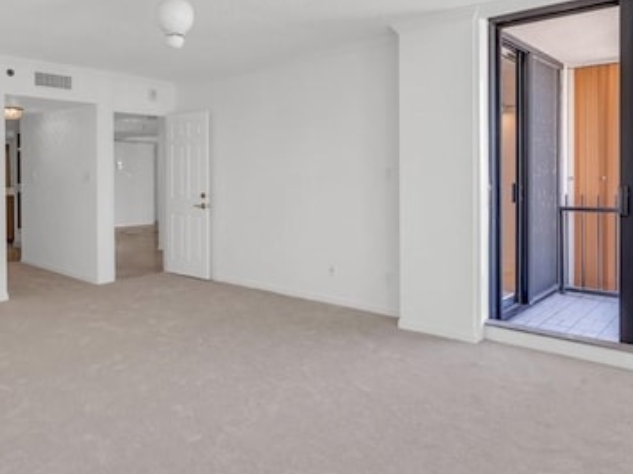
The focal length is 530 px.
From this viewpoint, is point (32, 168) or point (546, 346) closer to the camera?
point (546, 346)

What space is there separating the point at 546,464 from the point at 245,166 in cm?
441

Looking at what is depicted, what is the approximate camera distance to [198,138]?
6432 mm

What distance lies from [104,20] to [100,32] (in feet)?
1.30

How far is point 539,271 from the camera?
213 inches

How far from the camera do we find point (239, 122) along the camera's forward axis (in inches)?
239

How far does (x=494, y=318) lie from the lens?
444 cm

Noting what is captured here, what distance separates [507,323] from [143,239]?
7424 mm

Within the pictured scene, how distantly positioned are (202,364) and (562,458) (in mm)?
2124

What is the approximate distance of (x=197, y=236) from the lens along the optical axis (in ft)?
21.6

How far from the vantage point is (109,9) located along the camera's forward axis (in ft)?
11.8

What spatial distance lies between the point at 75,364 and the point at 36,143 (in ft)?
15.0

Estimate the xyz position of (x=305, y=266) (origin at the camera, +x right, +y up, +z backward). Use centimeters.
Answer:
(-13, -29, -561)

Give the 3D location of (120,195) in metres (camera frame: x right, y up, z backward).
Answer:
(-4.51, 0.97, -11.79)

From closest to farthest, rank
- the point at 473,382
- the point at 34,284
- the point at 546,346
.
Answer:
1. the point at 473,382
2. the point at 546,346
3. the point at 34,284

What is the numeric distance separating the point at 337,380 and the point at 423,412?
603mm

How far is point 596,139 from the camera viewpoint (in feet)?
20.1

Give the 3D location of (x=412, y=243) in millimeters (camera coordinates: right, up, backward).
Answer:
(767, -34, -4442)

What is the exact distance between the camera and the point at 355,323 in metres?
4.70

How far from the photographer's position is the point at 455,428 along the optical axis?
2812 millimetres

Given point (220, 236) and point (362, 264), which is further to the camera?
point (220, 236)

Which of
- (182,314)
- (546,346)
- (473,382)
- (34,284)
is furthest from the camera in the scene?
(34,284)

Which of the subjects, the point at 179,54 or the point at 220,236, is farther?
the point at 220,236
